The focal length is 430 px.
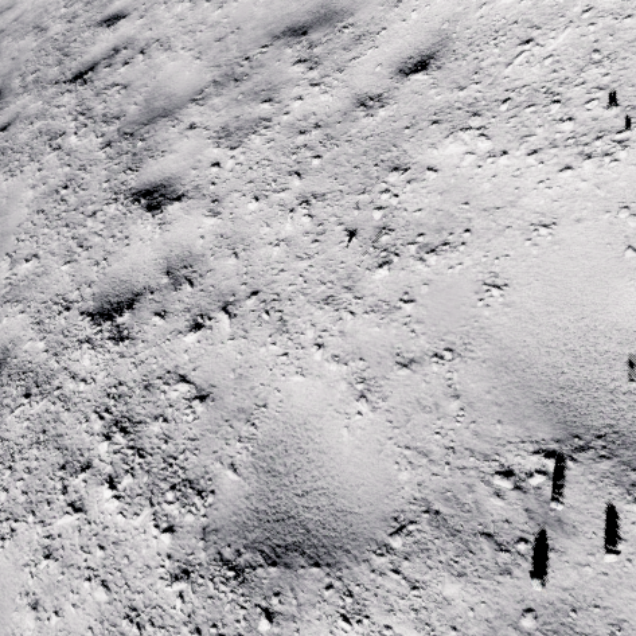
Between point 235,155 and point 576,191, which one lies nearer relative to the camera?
point 576,191

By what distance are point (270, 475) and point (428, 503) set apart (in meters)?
0.82

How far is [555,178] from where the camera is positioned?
218 centimetres

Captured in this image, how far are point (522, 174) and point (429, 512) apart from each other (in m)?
1.79

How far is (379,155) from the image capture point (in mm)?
2860

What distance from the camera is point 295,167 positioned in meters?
3.18

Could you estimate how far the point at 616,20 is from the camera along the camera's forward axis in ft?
7.63

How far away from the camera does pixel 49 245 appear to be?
4129 mm

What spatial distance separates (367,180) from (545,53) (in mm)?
1222

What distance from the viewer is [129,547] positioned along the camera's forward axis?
238 cm

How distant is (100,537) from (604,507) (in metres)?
2.59

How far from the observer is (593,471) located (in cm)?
165

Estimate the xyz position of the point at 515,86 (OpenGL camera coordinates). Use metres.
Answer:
(1.15, 1.34, -2.51)

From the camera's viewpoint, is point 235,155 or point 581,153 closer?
point 581,153

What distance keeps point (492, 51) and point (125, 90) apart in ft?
13.2

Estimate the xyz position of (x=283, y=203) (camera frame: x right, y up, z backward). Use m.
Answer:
(-0.24, 0.80, -3.06)

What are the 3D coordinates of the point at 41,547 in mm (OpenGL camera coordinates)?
(-1677, -1401, -2639)

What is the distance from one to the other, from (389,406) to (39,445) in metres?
2.49

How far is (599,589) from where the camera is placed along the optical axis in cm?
149

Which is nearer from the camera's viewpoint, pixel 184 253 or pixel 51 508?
pixel 51 508

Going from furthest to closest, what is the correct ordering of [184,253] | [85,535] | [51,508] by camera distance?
[184,253] > [51,508] > [85,535]

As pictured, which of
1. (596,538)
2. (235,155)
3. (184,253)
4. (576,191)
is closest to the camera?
(596,538)

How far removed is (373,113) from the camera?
9.96ft
